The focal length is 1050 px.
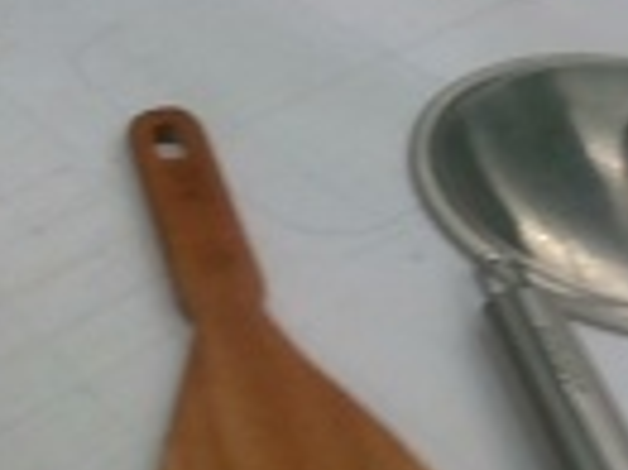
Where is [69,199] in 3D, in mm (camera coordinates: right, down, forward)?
(-73, -10, 312)

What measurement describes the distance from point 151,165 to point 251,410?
0.10m

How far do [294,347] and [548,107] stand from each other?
0.14m

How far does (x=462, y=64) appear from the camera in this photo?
386 mm

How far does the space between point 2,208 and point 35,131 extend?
0.133ft

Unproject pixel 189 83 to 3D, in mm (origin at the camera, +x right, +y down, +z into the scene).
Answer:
(-43, -51, 365)

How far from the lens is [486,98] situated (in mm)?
359

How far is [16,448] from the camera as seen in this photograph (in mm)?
236

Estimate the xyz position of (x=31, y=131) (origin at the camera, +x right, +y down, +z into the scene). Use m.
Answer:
(-0.091, -0.033, 0.337)

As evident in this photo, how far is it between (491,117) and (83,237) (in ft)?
0.46

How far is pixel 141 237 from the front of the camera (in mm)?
299

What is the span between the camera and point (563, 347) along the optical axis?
0.26 meters

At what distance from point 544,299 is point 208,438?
0.10 metres

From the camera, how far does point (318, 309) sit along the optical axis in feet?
0.92

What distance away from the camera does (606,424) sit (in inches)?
9.45

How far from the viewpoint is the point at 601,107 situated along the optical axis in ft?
1.16

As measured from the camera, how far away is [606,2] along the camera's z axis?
0.43 meters

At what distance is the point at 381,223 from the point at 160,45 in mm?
124
